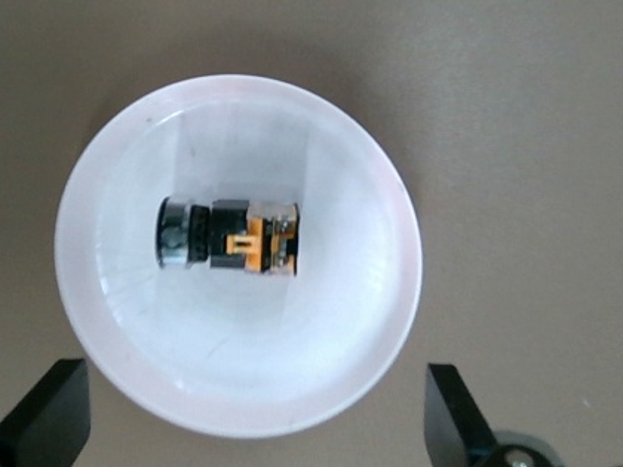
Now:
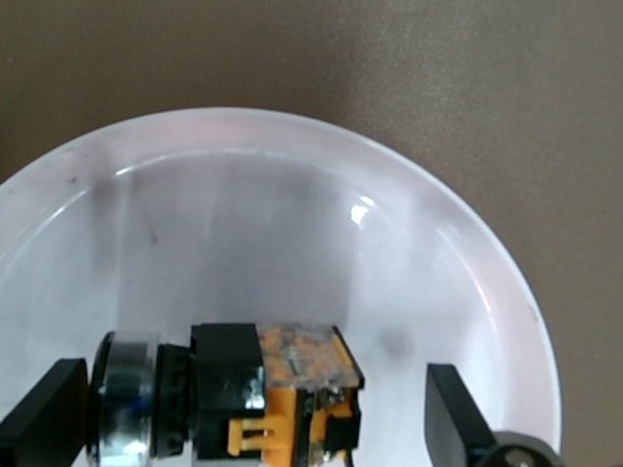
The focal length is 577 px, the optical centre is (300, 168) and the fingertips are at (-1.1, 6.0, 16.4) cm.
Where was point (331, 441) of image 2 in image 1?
[283, 251]
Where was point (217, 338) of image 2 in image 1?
[225, 204]
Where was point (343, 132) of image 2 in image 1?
[299, 90]
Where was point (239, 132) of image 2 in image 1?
[239, 90]
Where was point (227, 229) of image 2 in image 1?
[234, 146]
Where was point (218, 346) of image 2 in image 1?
[225, 206]
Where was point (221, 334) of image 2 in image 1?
[229, 203]
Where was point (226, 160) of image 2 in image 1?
[232, 107]
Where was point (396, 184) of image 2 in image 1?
[329, 120]
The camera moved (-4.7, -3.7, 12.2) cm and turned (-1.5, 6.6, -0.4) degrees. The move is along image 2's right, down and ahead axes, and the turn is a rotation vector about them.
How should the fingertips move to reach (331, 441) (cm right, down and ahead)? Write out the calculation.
In image 1: (283, 251)
Lens distortion: small
With the camera's turn undone = (283, 251) rotated by (1.5, -6.6, 0.4) degrees = (216, 236)
Shift in y = 236 - 441 = -205 px
Pixels from centre = 236 - 168 = 68 px
Depth = (focal length · move down - pixels from centre · move ahead) / shift = (577 · (-3.7) - 68 · 12.2) / (-205) = (-2134.9 - 829.6) / (-205) = -2964.5 / (-205) = 14.5 cm
Right of the camera = (x - centre x) · depth / focal length = (331 - 300) · 14.5 / 577 = 0.8 cm
Down from the camera = (y - centre y) · depth / focal length = (441 - 168) · 14.5 / 577 = 6.9 cm
Offset = (right, down, depth) - fingertips = (0.8, 6.9, 14.5) - (-1.1, 6.0, 16.4) = (1.9, 0.9, -1.9) cm
Between the fingers? yes
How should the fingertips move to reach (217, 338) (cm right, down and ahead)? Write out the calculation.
In image 1: (225, 204)
Lens distortion: small
With the camera's turn undone = (225, 204) rotated by (1.5, -6.6, 0.4) degrees = (156, 189)
Shift in y = 189 - 338 = -149 px
Pixels from centre = 189 - 168 = 21 px
Depth = (focal length · move down - pixels from centre · move ahead) / shift = (577 · (-3.7) - 21 · 12.2) / (-149) = (-2134.9 - 256.2) / (-149) = -2391.1 / (-149) = 16.0 cm
Right of the camera = (x - centre x) · depth / focal length = (217 - 300) · 16.0 / 577 = -2.3 cm
Down from the camera = (y - centre y) · depth / focal length = (338 - 168) · 16.0 / 577 = 4.7 cm
Offset = (right, down, depth) - fingertips = (-2.3, 4.7, 16.0) - (-1.1, 6.0, 16.4) = (-1.2, -1.3, -0.4) cm
Between the fingers? maybe
